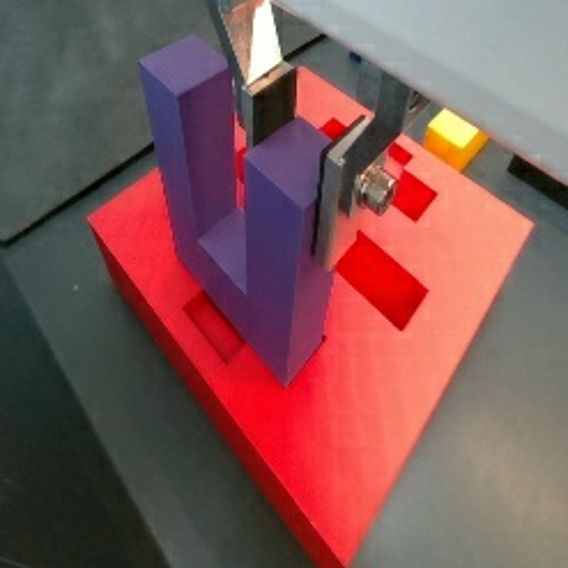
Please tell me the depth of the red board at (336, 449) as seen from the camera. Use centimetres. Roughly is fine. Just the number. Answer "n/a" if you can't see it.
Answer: 18
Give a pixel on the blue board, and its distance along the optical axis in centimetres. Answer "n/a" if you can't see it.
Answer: n/a
